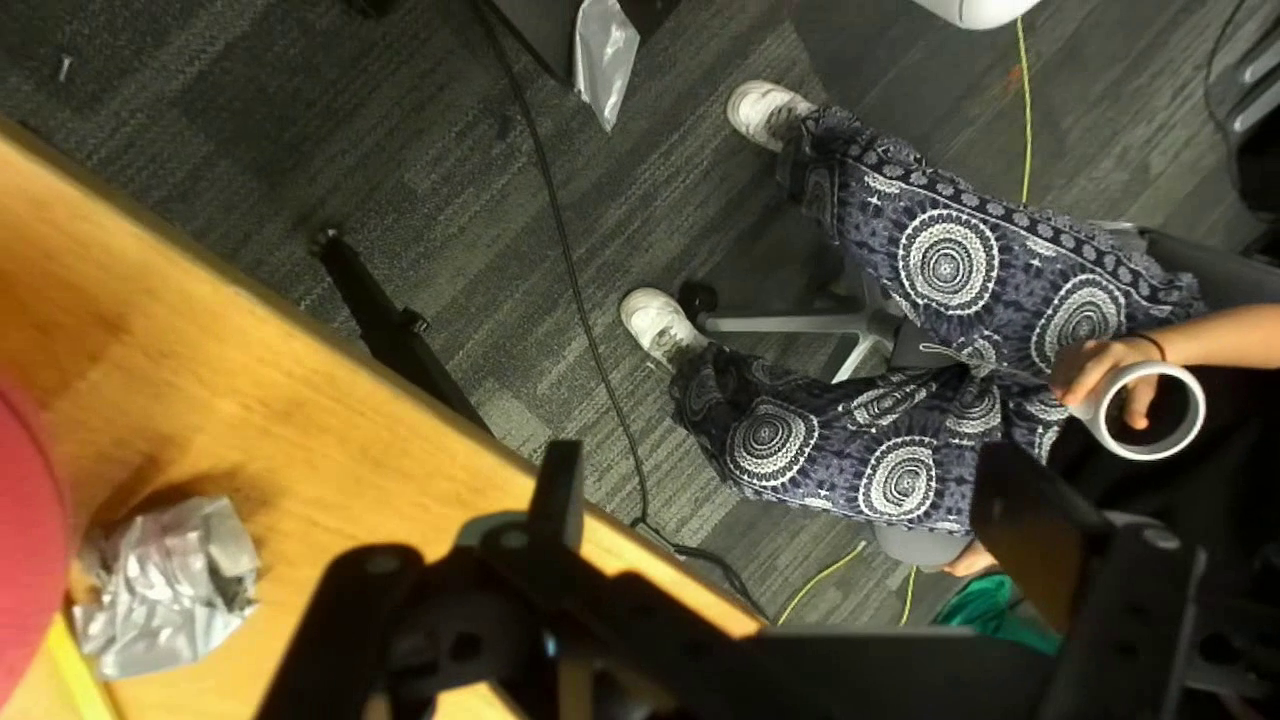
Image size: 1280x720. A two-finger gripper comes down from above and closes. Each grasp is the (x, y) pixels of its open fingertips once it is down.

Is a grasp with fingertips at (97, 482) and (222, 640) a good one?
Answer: Yes

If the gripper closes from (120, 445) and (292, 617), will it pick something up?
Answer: Yes

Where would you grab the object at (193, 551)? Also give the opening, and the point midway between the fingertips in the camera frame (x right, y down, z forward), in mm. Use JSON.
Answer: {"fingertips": [[101, 685], [239, 459]], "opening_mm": 80, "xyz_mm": [-137, 61, 212]}

